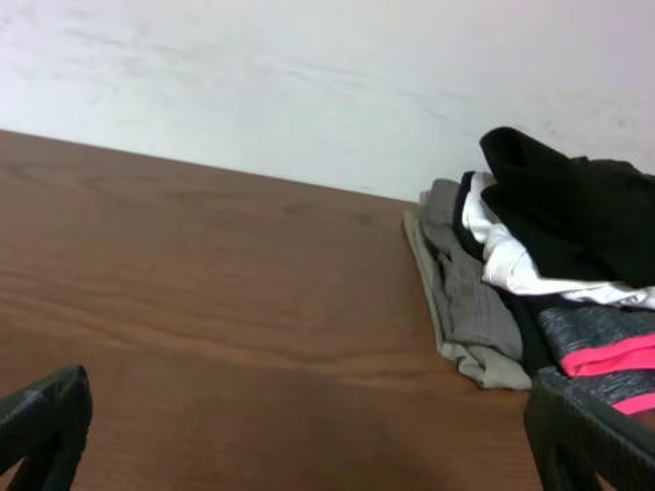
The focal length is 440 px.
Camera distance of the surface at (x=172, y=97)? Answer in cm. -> 55.8 cm.
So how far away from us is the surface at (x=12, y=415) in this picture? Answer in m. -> 0.070 m.
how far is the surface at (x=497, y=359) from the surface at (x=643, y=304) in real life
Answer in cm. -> 12.6 cm.
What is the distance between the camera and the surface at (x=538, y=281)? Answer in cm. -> 36.2 cm.
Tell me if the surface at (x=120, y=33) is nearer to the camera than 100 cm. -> Yes.
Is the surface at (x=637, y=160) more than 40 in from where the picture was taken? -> No.
